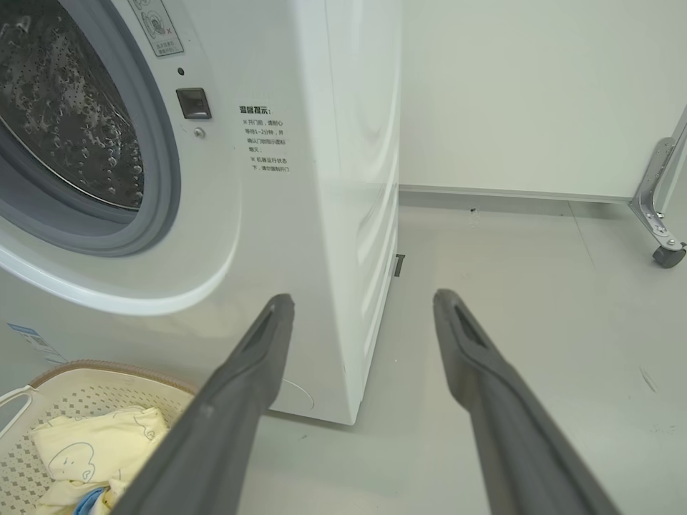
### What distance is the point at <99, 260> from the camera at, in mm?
428mm

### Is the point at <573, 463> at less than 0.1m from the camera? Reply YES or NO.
YES

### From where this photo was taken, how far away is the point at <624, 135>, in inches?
29.6in

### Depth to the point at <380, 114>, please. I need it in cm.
43.1cm

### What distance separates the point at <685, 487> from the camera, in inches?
16.6in

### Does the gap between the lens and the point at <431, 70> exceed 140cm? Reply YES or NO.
NO

